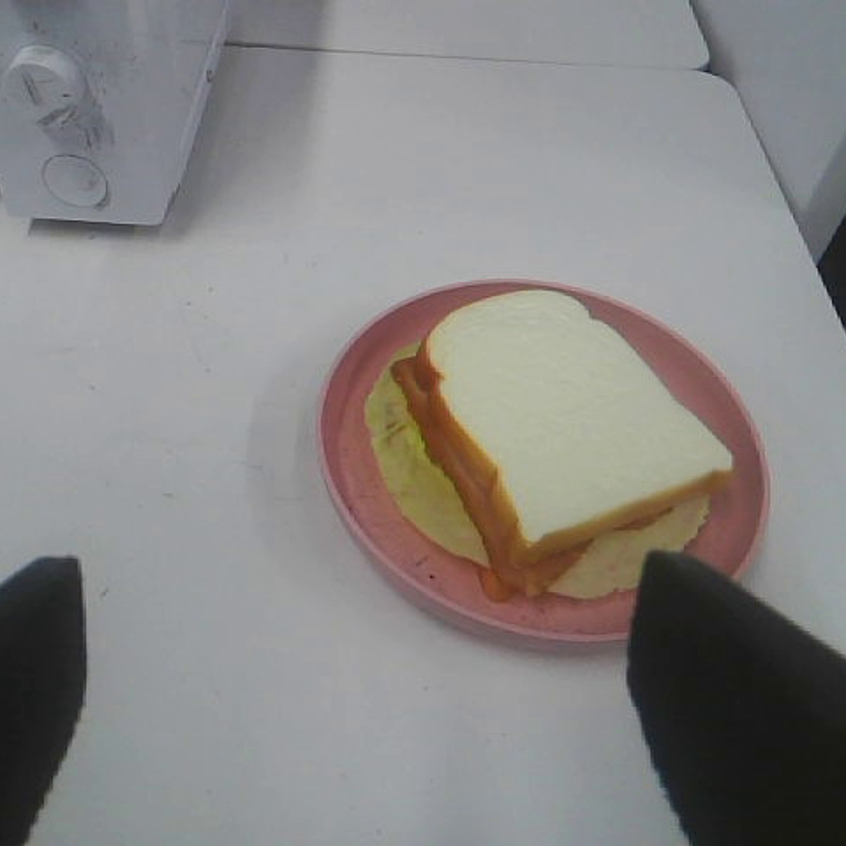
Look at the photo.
you're the gripper. is the plate at [360, 485] less than 0.4 meters from your fingertips? (Y/N) -> Y
